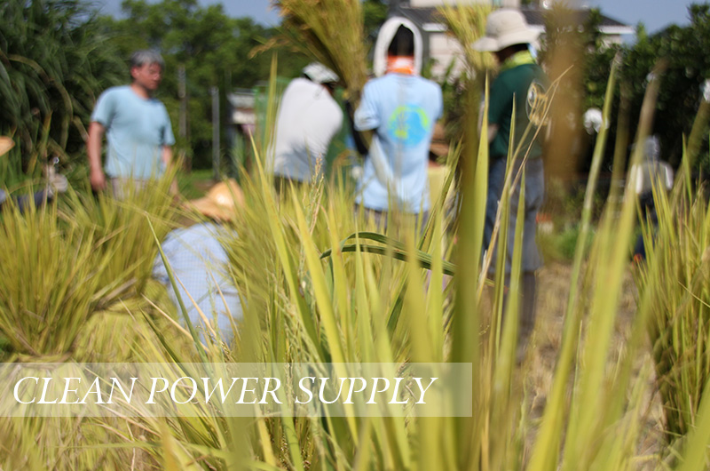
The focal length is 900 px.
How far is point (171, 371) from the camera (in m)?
2.63
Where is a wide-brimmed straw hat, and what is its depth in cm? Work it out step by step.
Location: (505, 31)
Edge pixels: (472, 44), (527, 24)
Apparent size = sqrt((527 - 472)^2 + (44 - 24)^2) = 59 px
True size ≈ 28.2 cm
Depth = focal length * true size / apparent size = 900 * 28.2 / 59 = 430.2 cm
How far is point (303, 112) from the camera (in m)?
5.11
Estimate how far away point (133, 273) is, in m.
3.95
